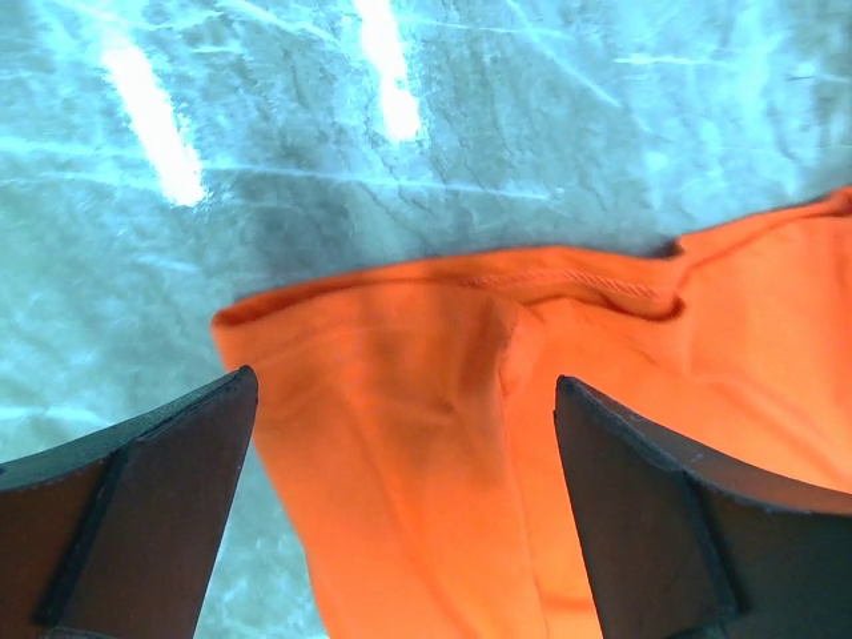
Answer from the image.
Query: Under 10 centimeters from my fingertips to the orange cloth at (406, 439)?
Result: Yes.
